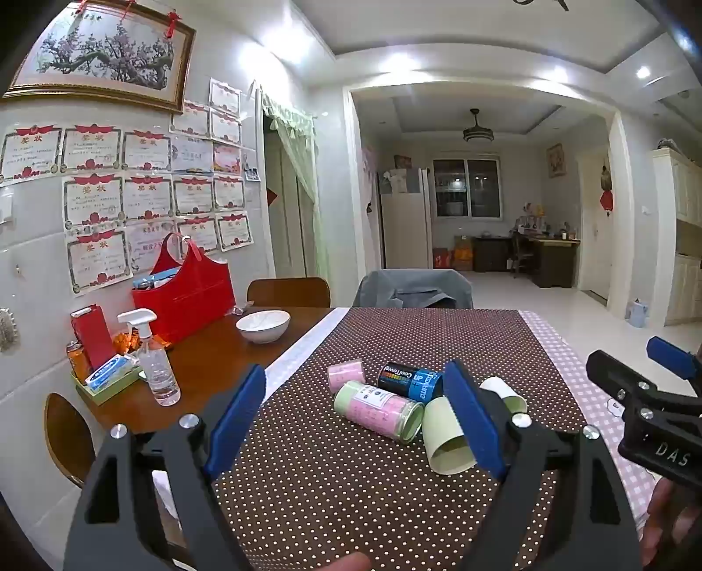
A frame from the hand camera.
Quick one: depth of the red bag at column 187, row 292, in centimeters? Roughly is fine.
Approximately 83 cm.
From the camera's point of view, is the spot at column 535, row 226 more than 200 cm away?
Yes.
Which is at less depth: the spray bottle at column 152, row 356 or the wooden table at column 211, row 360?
Looks like the spray bottle.
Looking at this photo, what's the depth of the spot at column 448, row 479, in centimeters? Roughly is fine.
Maybe 28 cm.
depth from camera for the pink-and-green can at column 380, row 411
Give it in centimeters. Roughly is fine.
The camera is 36 cm from the pink-and-green can at column 380, row 411.
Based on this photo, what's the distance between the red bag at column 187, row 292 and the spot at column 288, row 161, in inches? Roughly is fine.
Looks like 76 in.
